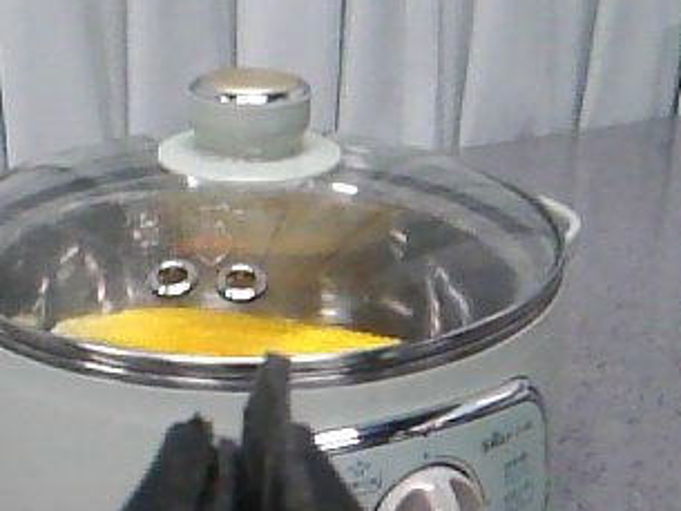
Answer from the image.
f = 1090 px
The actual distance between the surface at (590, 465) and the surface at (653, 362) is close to 12.4 cm.
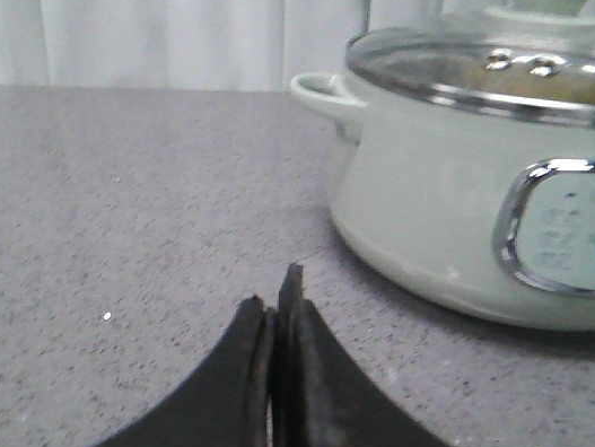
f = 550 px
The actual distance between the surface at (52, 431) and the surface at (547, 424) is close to 23.0 cm.
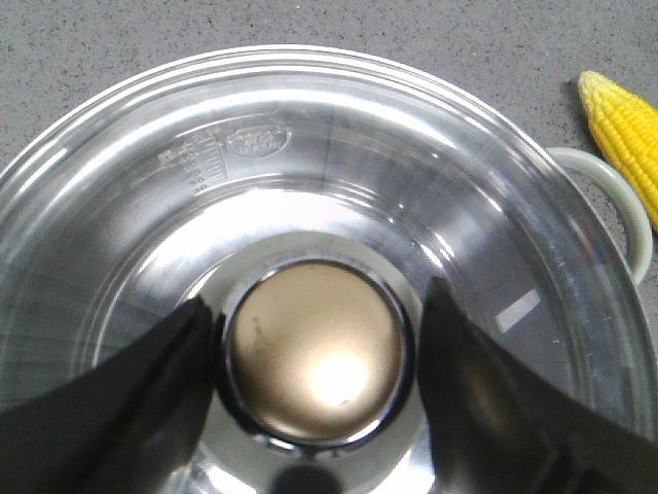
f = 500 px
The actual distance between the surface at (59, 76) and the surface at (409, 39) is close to 25.1 cm.
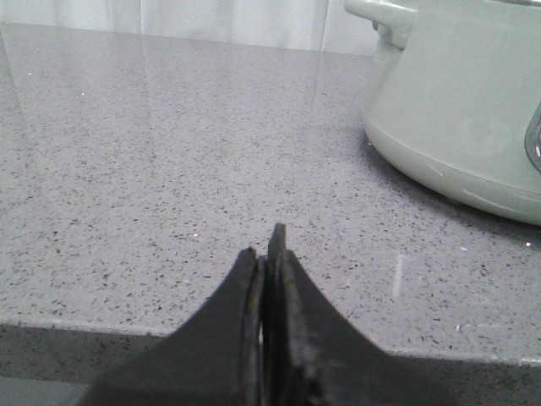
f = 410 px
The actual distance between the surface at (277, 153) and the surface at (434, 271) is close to 16.6 cm.
